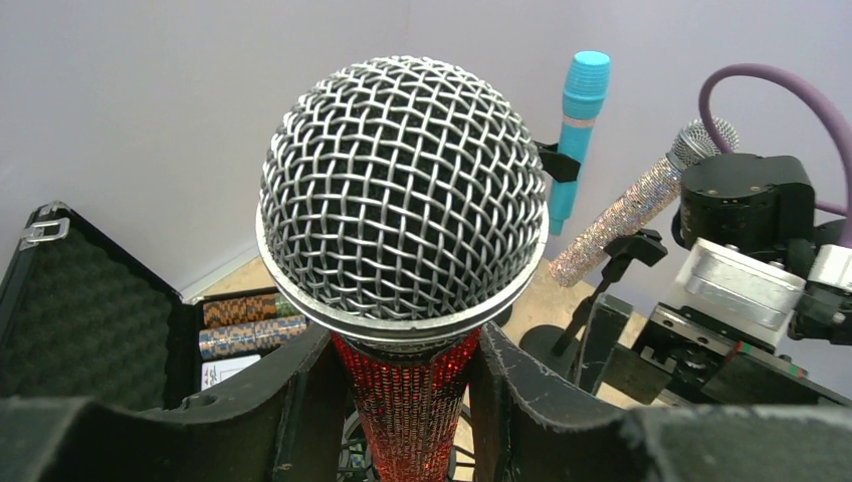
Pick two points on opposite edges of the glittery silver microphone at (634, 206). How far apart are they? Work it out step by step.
Physical span ≈ 3.9 cm
Opposite edges: (622, 194), (649, 221)
Span in pixels = √((649 − 622)² + (221 − 194)²) = 38 px
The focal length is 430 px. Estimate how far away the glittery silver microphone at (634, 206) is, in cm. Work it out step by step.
Depth = focal length × physical span ÷ span in pixels = 430 × 3.9 ÷ 38 = 44.1 cm
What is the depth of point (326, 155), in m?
0.067
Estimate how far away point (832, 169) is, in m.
0.527
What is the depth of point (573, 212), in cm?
77.5
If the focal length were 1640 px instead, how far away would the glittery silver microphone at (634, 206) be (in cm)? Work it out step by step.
Depth = focal length × physical span ÷ span in pixels = 1640 × 3.9 ÷ 38 = 168.3 cm
